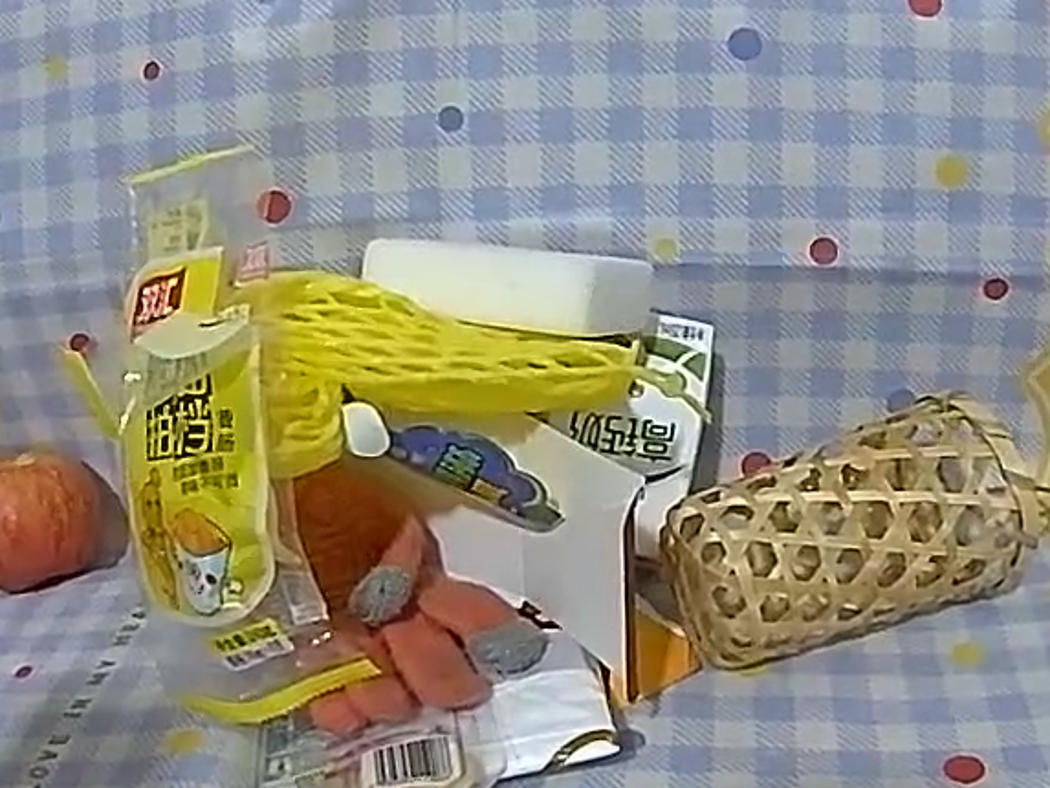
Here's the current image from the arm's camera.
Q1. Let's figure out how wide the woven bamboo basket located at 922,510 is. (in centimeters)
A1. 7.4 cm

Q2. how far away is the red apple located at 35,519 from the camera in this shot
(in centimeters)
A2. 49.0 cm

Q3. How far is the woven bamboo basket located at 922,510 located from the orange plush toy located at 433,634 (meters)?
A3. 0.190 m

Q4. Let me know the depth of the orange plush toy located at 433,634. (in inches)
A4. 16.0 in

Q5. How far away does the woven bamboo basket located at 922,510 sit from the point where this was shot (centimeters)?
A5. 42.6 cm

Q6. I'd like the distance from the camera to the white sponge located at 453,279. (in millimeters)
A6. 402 mm

